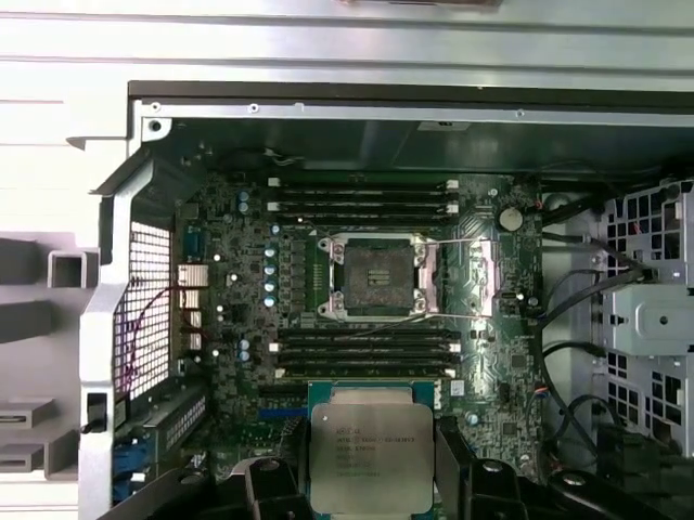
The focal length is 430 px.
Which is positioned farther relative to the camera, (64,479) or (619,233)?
(619,233)

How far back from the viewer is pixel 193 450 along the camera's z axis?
0.320 m

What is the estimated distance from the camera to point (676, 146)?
274 mm

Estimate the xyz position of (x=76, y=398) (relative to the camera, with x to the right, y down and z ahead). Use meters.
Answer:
(-0.235, 0.116, 0.372)

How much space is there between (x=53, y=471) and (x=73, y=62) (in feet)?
1.142

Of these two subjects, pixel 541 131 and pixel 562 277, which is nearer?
pixel 541 131

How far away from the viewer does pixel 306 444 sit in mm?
143

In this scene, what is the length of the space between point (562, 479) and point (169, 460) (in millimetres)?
244

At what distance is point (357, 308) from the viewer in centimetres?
36.8

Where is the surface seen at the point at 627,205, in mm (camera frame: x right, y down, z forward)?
(236, -51, 357)

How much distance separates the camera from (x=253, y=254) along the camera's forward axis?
1.203 ft

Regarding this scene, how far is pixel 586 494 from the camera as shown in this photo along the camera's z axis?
10.1 cm

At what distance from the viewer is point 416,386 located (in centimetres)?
16.3

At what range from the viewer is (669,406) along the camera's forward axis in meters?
0.311

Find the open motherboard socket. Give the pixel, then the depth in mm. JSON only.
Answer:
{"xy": [373, 275], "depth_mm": 368}

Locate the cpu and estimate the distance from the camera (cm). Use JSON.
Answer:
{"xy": [371, 446], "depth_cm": 14.9}

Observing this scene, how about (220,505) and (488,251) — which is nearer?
(220,505)

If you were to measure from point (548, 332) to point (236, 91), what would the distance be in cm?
32.8
